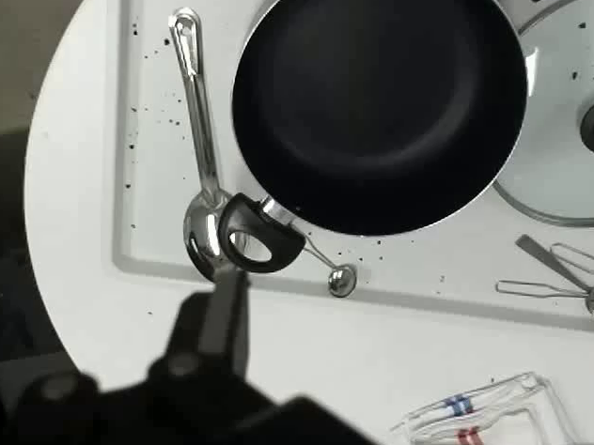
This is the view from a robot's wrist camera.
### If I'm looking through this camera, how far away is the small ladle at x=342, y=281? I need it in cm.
78.4 centimeters

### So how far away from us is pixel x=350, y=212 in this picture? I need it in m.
0.697 meters

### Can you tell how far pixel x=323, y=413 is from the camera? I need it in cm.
9.8 centimeters

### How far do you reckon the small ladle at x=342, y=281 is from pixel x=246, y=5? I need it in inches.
12.6 inches

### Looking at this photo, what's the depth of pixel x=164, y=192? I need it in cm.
73.6 centimeters

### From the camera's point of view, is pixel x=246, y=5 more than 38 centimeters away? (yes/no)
yes

